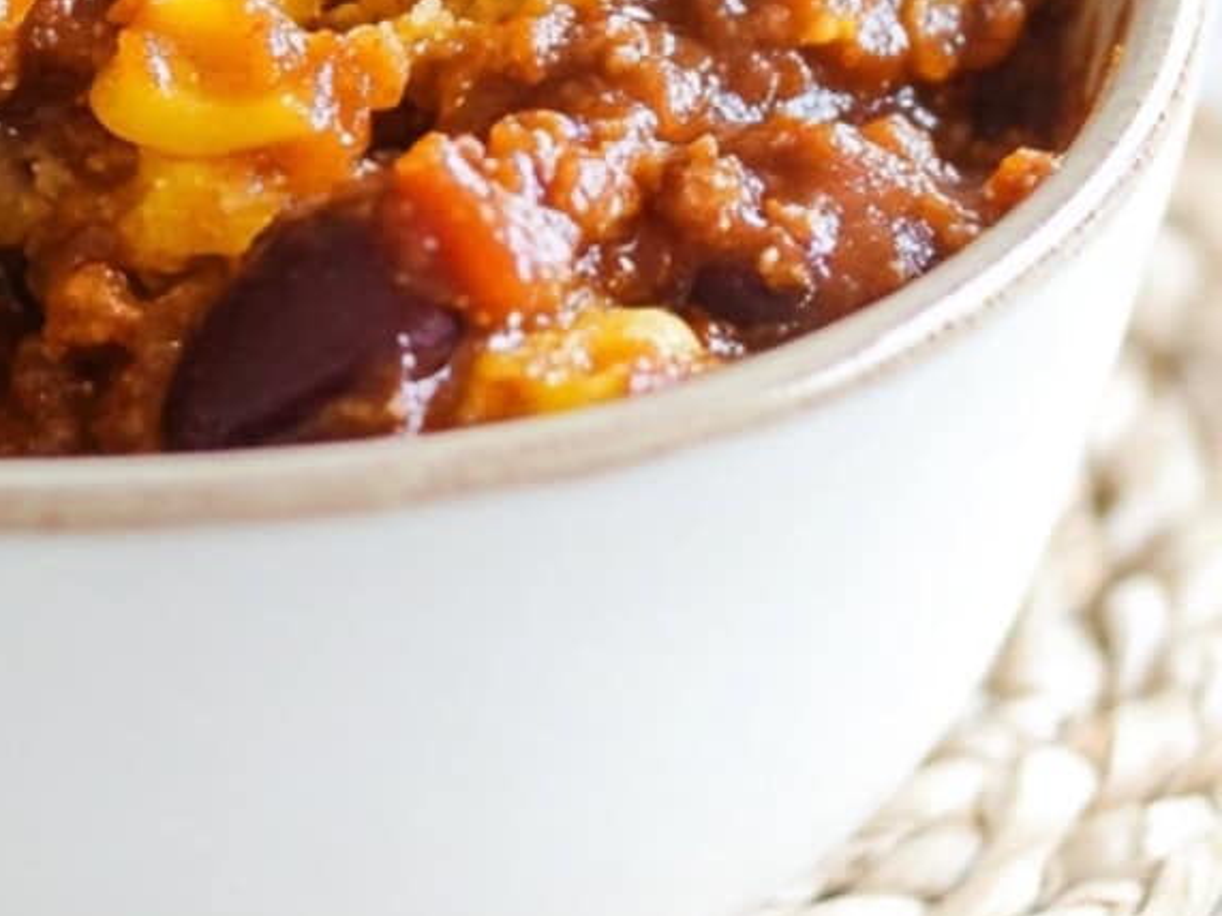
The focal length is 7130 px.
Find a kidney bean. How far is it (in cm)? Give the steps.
Location: (302, 330)
Edge pixels: (161, 426), (388, 272)
Size in the image = sqrt((388 - 161)^2 + (426 - 272)^2) = 274 px
True size ≈ 1.4 cm
Depth = focal length * true size / size in the image = 7130 * 1.4 / 274 = 36.4 cm
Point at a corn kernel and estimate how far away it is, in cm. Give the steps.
Location: (576, 362)
Edge pixels: (465, 388), (700, 339)
Size in the image = sqrt((700 - 465)^2 + (388 - 339)^2) = 240 px
True size ≈ 1.2 cm
Depth = focal length * true size / size in the image = 7130 * 1.2 / 240 = 35.6 cm
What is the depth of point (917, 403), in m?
0.359
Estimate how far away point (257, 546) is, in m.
0.345
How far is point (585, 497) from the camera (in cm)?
34.9
